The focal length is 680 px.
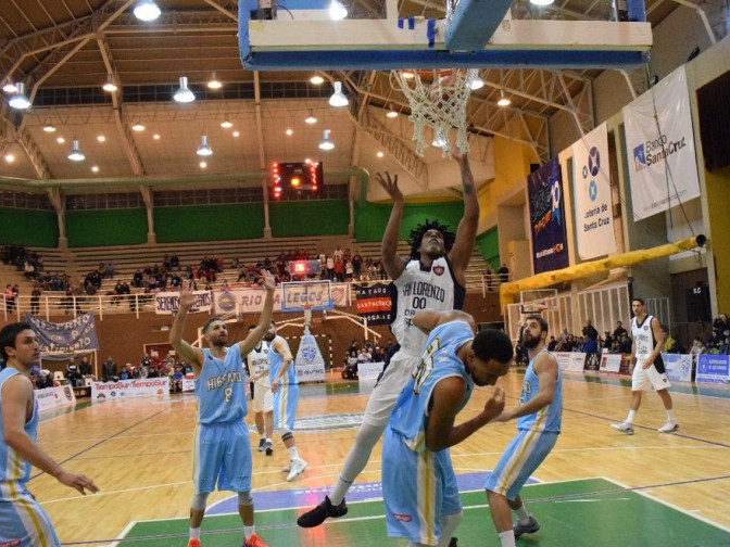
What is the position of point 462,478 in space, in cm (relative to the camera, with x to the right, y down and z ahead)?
(108, 228, 763)

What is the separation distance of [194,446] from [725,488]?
476 cm

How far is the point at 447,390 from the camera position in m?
3.08

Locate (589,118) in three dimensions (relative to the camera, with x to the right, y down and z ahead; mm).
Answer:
(8932, -6171, 27472)

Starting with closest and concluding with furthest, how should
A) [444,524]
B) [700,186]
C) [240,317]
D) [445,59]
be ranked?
[444,524] → [445,59] → [700,186] → [240,317]

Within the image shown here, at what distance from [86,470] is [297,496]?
4.27 m

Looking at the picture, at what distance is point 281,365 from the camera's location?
9.48 meters

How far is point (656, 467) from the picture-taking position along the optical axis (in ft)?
24.5

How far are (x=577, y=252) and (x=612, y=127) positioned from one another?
463 cm

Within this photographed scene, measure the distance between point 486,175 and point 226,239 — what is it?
1517cm

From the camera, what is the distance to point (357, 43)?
4825mm

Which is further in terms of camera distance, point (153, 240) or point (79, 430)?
point (153, 240)

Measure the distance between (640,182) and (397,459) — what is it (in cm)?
1981

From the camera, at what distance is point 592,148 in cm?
2320

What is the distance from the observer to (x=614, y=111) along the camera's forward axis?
25621 millimetres

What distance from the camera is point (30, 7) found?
76.9ft

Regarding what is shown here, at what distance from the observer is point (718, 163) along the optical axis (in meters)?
18.7

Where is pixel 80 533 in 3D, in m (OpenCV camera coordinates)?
(-2.54, 2.33, 6.03)

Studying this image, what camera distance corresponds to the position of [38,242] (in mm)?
37800

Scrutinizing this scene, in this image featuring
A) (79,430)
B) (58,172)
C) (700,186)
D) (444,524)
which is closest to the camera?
(444,524)

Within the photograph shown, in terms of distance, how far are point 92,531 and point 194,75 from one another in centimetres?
2736

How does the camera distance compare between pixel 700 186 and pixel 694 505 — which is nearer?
pixel 694 505

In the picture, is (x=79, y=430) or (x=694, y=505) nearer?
(x=694, y=505)
